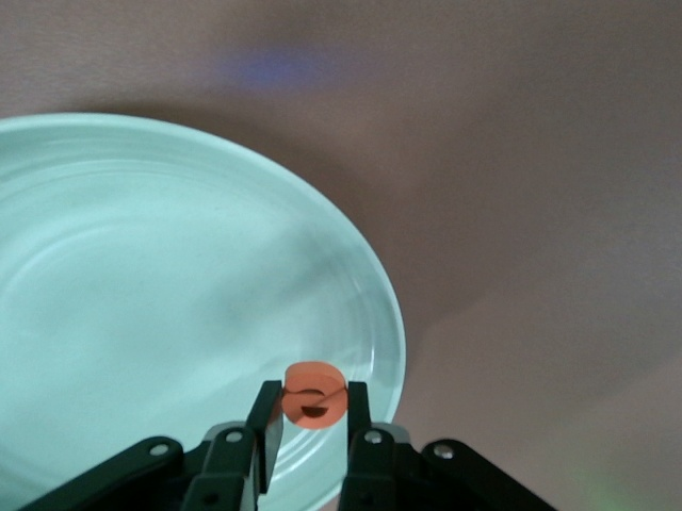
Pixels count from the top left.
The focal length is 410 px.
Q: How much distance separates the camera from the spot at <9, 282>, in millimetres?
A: Around 146 mm
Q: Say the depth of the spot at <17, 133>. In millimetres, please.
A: Around 110 mm
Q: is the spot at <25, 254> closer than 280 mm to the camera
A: Yes
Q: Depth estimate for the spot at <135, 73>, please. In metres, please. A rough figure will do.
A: Around 0.13 m
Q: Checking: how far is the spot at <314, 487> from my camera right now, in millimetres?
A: Around 194 mm
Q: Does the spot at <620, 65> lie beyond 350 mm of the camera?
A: No
